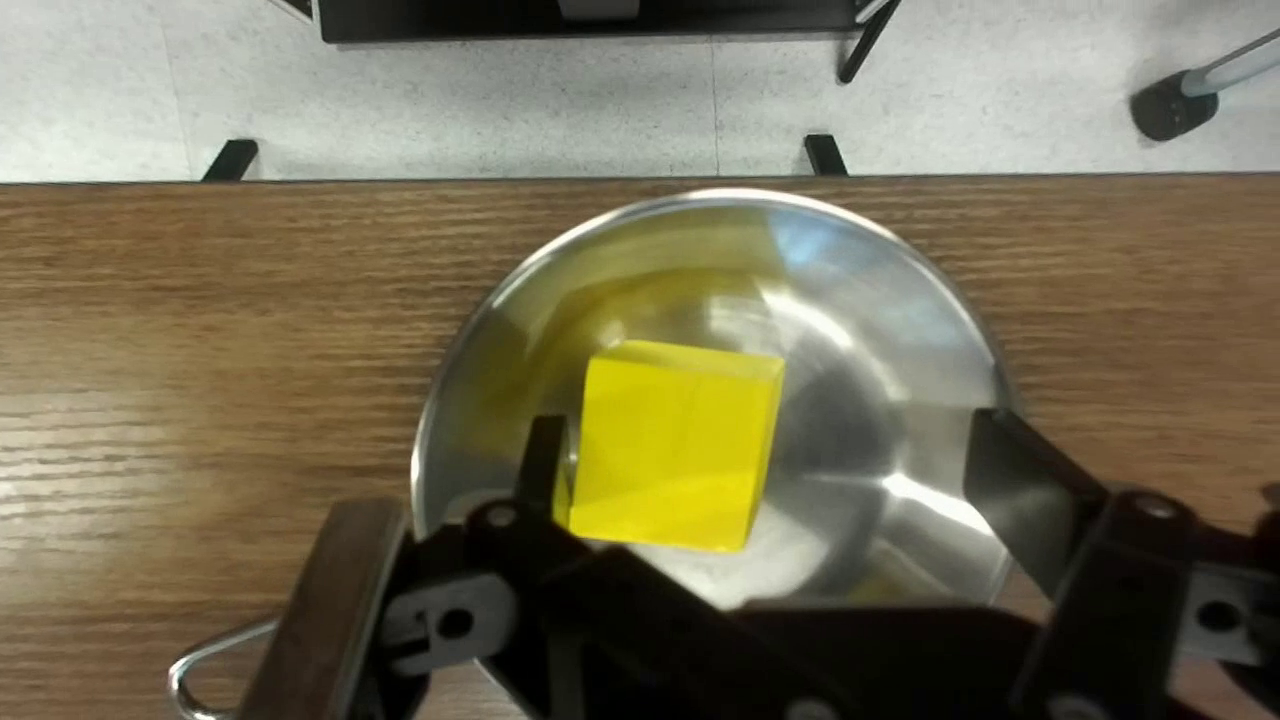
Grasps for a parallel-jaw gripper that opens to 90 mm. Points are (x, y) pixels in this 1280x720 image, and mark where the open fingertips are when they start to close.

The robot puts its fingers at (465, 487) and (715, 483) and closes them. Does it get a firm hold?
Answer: No

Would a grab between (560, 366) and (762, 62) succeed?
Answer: No

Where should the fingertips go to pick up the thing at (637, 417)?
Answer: [[543, 418], [795, 434]]

